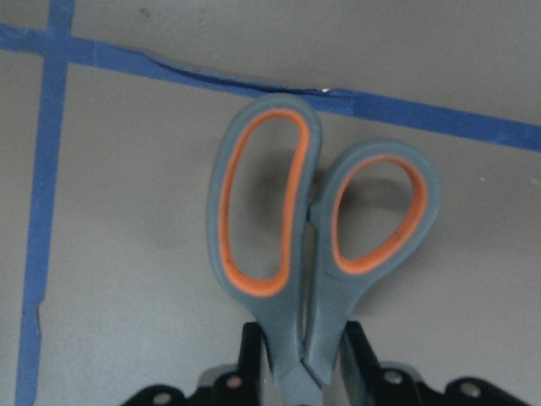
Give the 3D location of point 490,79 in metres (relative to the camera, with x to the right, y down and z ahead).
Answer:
(0.085, -0.048, 0.152)

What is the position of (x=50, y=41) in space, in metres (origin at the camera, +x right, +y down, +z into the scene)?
(-0.087, -0.064, 0.154)

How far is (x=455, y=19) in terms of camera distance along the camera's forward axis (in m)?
0.15

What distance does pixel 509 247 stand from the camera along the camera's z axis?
163mm

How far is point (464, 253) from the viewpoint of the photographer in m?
0.16

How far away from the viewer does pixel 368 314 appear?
0.556ft

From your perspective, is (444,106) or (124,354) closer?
(444,106)

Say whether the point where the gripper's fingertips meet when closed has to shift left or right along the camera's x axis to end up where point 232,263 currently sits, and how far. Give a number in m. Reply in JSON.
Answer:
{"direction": "left", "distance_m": 0.027}

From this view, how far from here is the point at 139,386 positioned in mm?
179

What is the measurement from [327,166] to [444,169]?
0.05m

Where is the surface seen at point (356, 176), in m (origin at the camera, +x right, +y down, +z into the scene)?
(0.034, -0.011, 0.159)

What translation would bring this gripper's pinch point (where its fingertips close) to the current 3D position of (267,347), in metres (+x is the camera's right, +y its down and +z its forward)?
(-0.014, -0.002, -0.007)

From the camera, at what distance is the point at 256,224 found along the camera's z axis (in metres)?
0.17

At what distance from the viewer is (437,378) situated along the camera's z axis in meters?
0.17

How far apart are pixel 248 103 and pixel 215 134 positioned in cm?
1.8

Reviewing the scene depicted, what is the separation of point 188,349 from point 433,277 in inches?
4.37

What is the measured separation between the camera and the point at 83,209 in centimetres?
16.5

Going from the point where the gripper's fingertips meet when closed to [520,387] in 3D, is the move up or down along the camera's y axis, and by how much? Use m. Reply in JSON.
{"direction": "down", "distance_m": 0.024}

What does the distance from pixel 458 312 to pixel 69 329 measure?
171mm

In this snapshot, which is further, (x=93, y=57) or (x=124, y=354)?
(x=124, y=354)

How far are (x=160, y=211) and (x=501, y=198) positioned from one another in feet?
0.46

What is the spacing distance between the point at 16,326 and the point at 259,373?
122mm

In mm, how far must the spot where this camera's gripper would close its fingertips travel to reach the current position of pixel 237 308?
32

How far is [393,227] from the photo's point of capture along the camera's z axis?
16.2 centimetres
